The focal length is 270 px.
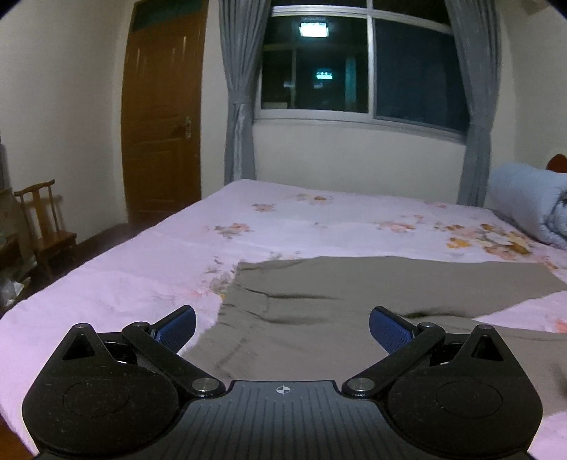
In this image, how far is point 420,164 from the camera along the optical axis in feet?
5.492

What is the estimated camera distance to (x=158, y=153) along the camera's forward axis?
1.898m

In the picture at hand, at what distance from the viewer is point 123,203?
2.112m

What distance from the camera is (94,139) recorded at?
1648 mm

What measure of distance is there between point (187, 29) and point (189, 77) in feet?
1.537

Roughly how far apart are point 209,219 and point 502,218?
144.3 cm

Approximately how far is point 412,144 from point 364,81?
0.581 metres

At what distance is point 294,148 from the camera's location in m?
1.786

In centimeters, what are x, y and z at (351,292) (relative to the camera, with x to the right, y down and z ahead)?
(11.7, 8.0, 44.2)

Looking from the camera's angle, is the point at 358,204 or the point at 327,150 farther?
the point at 327,150

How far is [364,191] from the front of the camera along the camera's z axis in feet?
5.894

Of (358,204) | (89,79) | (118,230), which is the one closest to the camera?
(358,204)

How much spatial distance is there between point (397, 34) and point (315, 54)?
675 mm

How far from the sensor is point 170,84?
1673 millimetres

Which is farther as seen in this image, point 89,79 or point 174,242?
point 89,79

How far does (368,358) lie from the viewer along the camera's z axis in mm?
303

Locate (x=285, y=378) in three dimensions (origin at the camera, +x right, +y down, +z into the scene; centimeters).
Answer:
(0.1, 15.5, 28.0)
